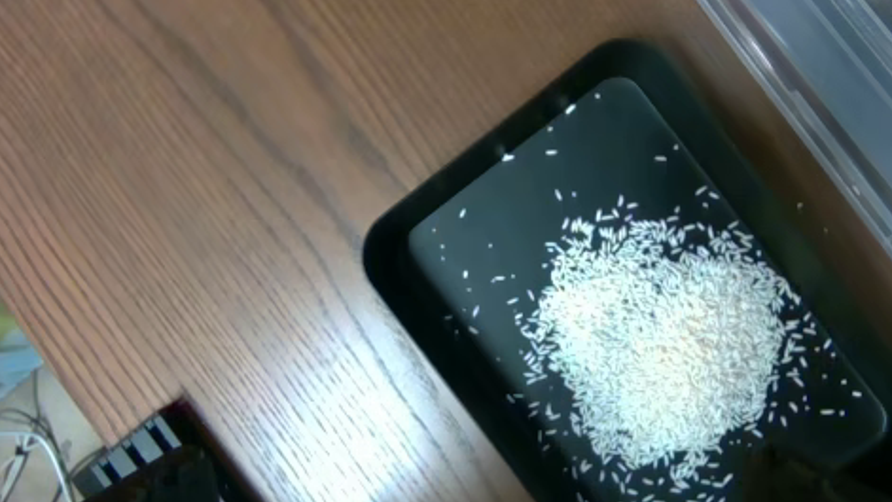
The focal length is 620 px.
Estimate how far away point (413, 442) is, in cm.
37.0
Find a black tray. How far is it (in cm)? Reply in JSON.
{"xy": [614, 135], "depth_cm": 34.2}
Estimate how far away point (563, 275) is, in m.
0.350
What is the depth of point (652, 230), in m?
0.343
